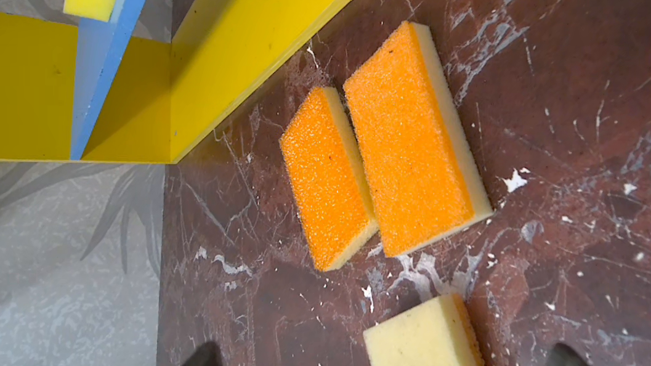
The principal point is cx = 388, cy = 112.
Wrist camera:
Identify the shelved orange sponge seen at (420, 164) and give its position relative to the camera as x, y, z in mm, using the axes x right, y down, z forward.
24, 22, 232
